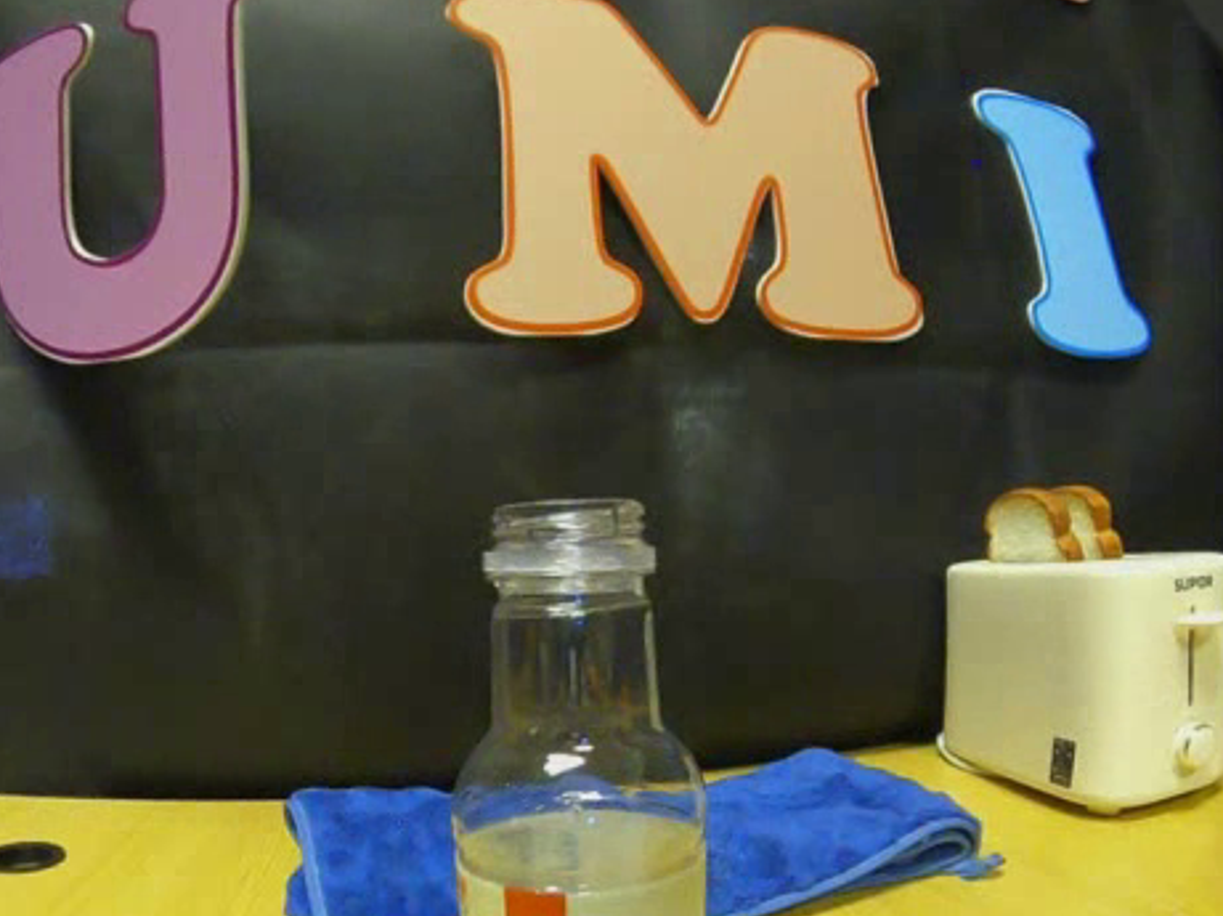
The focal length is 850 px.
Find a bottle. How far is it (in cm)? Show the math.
Position in the image: (582, 787)
Opposite edges: (454, 833), (704, 833)
Apparent span = 704 - 454 = 250 px
Real span ~ 5.1 cm
Distance = focal length * real span / apparent span = 850 * 5.1 / 250 = 17.3 cm
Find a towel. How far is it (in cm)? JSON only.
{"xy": [829, 827], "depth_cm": 34.7}
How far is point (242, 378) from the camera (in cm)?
50.7
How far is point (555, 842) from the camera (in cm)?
15.8
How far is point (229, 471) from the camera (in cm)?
51.3
